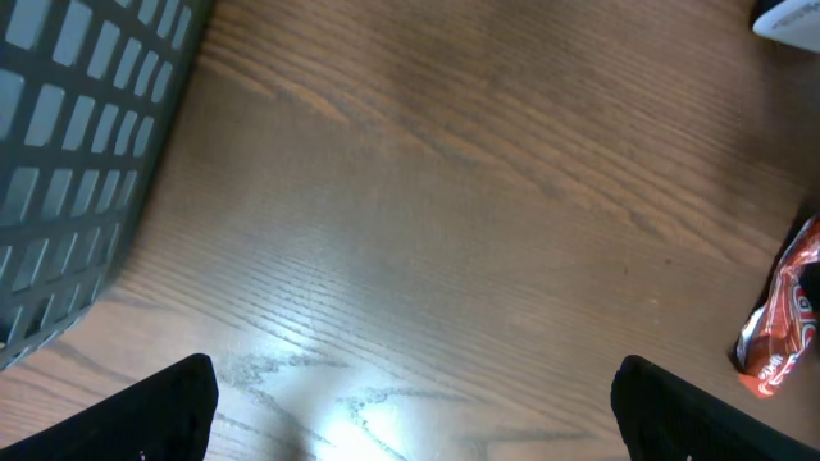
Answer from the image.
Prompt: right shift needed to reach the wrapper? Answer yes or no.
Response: Yes.

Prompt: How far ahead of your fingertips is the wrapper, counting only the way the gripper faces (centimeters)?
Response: 21.0 centimeters.

